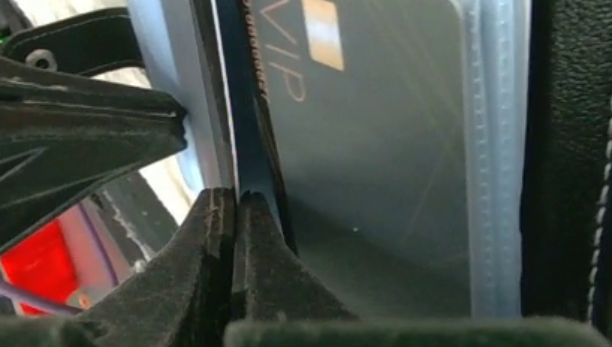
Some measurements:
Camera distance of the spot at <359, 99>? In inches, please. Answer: Approximately 4.0 inches
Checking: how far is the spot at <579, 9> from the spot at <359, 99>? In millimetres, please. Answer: Approximately 39 millimetres
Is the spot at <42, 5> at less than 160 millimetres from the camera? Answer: No
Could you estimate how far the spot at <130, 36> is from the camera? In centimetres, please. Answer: Approximately 20.5 centimetres
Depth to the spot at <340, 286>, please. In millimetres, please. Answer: Approximately 138 millimetres
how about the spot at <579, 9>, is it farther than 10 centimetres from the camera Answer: No
